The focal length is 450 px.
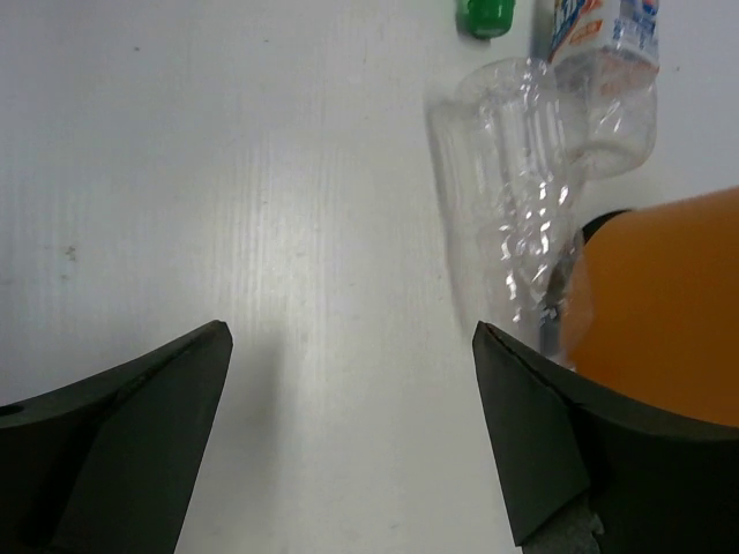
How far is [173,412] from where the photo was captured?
109 millimetres

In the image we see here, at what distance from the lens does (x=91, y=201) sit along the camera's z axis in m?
0.212

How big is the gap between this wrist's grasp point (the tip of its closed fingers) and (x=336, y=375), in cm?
11.3

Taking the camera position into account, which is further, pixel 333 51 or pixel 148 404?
pixel 333 51

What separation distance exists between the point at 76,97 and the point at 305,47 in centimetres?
12.6

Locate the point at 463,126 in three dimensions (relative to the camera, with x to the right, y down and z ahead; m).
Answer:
(0.065, -0.109, 0.312)

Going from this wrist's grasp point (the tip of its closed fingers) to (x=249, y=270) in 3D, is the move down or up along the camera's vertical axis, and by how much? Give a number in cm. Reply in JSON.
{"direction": "up", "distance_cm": 2.4}

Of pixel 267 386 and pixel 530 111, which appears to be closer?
pixel 267 386

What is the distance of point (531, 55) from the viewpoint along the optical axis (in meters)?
0.347

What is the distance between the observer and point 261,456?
23.4 centimetres

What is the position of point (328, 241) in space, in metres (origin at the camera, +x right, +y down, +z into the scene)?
(-0.024, -0.024, 0.262)

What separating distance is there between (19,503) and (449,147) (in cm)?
29.1

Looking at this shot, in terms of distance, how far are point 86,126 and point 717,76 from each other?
1.854 feet

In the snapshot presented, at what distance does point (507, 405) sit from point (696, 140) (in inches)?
17.88

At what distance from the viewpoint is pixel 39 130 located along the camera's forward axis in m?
0.206

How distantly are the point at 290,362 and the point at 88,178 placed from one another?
0.439 ft

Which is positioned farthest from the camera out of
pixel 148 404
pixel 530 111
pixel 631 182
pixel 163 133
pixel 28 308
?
pixel 631 182

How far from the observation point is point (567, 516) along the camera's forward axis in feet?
0.270

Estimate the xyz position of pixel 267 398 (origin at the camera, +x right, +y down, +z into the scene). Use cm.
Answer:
(-5.4, 6.1, 23.8)

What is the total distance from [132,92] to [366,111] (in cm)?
13.0

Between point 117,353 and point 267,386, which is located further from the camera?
point 267,386

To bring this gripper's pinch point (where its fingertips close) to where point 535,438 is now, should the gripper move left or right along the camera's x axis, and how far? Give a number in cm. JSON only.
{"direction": "right", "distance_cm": 4.2}

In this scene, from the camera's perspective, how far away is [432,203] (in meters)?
0.295

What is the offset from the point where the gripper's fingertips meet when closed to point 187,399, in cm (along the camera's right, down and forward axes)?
(-4.1, 1.4, -3.2)

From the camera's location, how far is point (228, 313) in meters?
0.234

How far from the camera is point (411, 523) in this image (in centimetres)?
26.7

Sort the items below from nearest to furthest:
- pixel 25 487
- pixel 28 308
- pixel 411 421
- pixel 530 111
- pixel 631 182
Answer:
pixel 25 487
pixel 28 308
pixel 411 421
pixel 530 111
pixel 631 182
